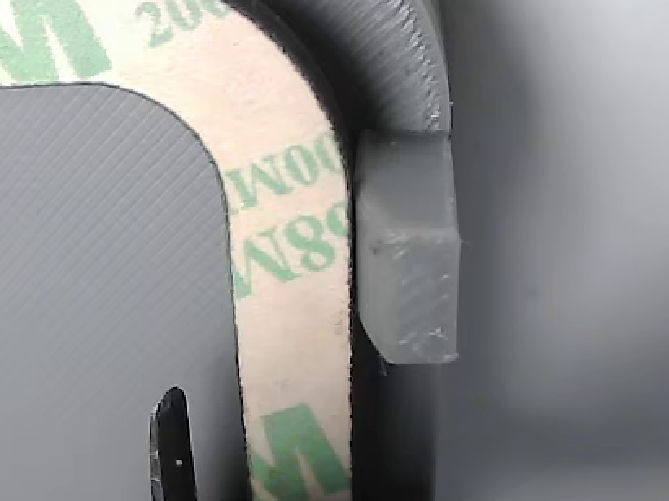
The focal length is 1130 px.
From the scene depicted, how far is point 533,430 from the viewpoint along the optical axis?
0.181 metres

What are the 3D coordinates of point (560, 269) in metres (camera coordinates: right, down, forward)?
(0.034, 0.003, 0.167)

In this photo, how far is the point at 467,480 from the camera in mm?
187

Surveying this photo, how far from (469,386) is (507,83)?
2.02 inches

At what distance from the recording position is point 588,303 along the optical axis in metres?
0.169

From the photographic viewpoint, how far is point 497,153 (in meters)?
0.158

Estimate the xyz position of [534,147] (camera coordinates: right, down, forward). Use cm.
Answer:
(2.8, -1.5, 15.8)

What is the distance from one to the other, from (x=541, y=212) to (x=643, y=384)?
3.6 cm

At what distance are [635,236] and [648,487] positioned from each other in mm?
50

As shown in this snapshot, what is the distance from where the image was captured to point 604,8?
0.147 m

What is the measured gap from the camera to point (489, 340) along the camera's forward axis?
0.569 ft

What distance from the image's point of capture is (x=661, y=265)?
0.543ft

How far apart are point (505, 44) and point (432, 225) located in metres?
0.067

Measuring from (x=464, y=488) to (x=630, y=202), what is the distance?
59mm

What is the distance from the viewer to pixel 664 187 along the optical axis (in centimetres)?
15.9

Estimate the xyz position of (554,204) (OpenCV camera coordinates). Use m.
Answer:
(0.032, -0.007, 0.162)

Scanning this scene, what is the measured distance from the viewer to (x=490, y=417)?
0.592ft

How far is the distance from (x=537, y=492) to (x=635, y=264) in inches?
1.83
